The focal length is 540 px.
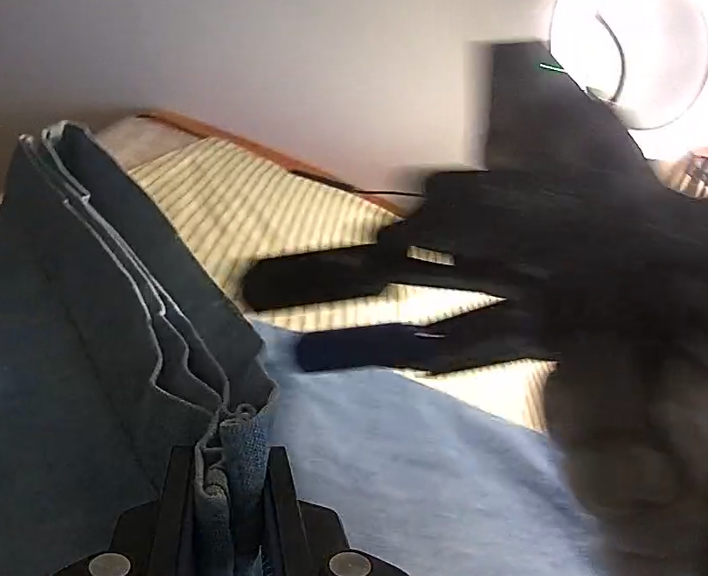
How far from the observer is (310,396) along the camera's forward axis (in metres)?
0.25

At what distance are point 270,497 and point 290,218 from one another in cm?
33.3

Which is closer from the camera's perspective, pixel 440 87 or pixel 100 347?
pixel 100 347

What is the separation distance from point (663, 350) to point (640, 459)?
0.03m

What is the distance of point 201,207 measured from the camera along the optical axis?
36.0cm

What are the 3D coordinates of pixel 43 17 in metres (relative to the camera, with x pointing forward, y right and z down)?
(0.487, -0.339, -0.327)

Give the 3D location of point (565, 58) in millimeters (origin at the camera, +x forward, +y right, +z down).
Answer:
(501, 236, -239)

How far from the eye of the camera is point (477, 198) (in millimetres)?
97

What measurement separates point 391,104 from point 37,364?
21.34 inches

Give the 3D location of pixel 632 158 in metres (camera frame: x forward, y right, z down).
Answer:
(0.118, 0.071, -0.032)

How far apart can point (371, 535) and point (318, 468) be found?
37 millimetres

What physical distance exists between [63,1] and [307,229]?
1.339ft

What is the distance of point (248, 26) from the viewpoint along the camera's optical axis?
0.54m

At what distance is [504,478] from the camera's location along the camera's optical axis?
10.86 inches

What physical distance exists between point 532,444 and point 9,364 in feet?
0.96

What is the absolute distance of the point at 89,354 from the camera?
0.14 meters

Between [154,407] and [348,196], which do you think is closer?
[154,407]

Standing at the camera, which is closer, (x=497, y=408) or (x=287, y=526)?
(x=287, y=526)

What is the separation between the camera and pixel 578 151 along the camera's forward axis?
12.9 cm

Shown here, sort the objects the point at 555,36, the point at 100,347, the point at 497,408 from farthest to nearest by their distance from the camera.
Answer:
1. the point at 555,36
2. the point at 497,408
3. the point at 100,347

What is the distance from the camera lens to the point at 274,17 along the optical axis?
53.5 cm

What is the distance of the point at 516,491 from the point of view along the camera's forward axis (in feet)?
0.89

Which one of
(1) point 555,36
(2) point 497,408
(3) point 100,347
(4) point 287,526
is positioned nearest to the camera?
(4) point 287,526
